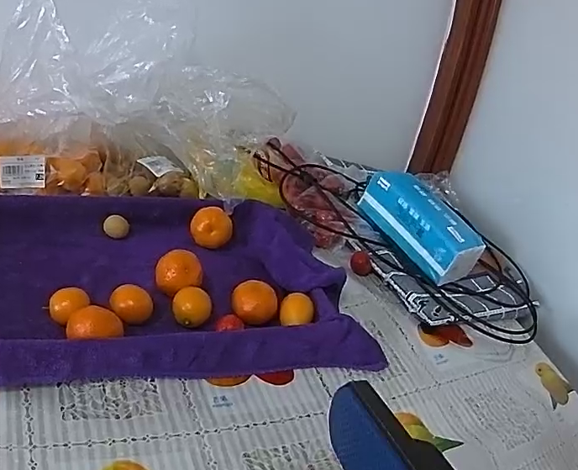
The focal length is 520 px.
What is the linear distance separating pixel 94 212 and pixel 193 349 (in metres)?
0.21

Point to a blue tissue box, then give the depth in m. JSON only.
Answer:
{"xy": [422, 224], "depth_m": 0.614}

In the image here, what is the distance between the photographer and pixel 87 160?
0.55m

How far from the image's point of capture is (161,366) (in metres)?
0.37

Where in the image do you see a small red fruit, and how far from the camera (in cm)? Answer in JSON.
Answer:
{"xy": [229, 321], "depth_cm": 42.7}

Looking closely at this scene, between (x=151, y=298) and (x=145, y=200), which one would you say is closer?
(x=151, y=298)

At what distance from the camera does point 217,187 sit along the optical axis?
0.58 metres

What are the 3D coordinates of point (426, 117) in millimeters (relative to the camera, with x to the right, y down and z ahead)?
(250, -200, 872)

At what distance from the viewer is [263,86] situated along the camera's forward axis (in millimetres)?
448

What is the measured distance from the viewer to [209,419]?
364 mm

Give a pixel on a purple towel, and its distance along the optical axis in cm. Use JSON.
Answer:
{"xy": [139, 351], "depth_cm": 36.0}

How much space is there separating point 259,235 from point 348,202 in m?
0.18

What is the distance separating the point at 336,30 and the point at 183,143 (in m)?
0.34

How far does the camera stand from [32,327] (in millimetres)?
370

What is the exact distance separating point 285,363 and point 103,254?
0.21m

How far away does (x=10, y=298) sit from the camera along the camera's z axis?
38.6cm

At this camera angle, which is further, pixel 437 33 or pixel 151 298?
pixel 437 33

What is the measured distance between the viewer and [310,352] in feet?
1.45

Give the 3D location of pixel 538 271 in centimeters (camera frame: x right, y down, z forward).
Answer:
(38.5, 5.0, 71.5)

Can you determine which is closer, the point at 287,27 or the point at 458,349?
the point at 458,349
